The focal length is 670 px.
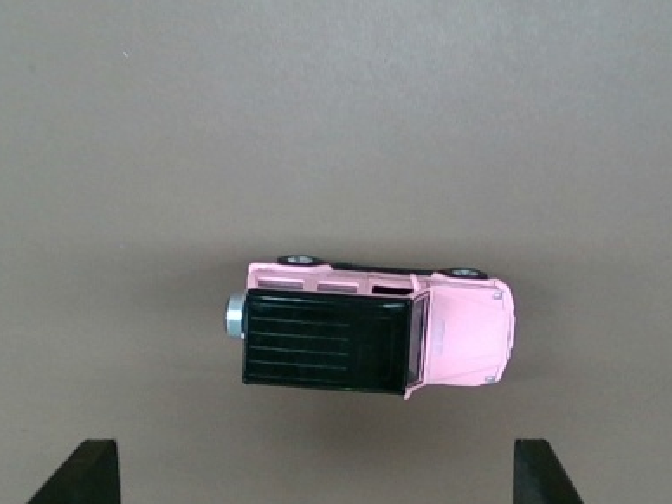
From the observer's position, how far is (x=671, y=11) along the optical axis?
302 millimetres

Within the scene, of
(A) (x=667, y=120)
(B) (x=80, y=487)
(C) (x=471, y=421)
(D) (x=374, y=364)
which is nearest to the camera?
(B) (x=80, y=487)

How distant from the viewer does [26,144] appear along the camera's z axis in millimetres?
333

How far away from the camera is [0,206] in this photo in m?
0.340

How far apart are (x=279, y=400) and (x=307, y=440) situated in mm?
25

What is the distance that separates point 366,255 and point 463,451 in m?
0.112

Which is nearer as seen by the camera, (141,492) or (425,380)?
(425,380)

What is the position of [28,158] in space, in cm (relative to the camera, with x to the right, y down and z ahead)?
(-15.2, -4.7, 33.4)

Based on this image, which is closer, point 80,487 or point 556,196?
point 80,487

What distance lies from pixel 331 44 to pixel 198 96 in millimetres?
69

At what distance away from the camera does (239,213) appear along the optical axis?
0.333 meters

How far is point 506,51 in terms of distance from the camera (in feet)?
1.019

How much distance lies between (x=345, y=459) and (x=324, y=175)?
0.146 metres

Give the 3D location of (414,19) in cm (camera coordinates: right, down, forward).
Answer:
(3.8, -11.1, 31.1)

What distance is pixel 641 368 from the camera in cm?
33.4

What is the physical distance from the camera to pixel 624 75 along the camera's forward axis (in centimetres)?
30.9

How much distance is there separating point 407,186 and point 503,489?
0.163 metres

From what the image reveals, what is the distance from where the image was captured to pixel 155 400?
35.3 centimetres

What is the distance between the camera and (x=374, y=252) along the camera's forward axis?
333 mm

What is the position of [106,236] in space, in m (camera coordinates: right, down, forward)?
(-0.114, -0.008, 0.339)

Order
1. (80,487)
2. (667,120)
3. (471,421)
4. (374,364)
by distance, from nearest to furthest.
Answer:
(80,487) → (374,364) → (667,120) → (471,421)

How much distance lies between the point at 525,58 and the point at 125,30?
0.193 m
